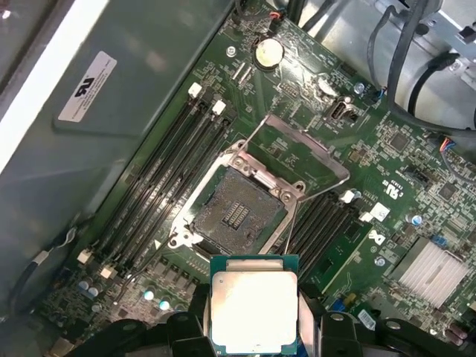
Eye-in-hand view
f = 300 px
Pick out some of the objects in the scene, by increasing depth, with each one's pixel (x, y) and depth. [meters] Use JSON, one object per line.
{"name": "black cable", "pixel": [416, 11], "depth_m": 0.153}
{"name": "black cable", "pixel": [239, 11], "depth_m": 0.198}
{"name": "black cable", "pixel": [390, 10], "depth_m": 0.221}
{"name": "black cable", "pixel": [448, 163], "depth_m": 0.221}
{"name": "black memory slot", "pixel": [209, 152], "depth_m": 0.226}
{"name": "black memory slot", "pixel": [185, 158], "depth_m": 0.226}
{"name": "green computer motherboard", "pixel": [271, 143], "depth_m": 0.229}
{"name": "black cable", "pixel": [443, 61], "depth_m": 0.230}
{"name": "black memory slot", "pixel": [134, 213], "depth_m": 0.231}
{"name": "silver heatsink", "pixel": [432, 273], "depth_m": 0.235}

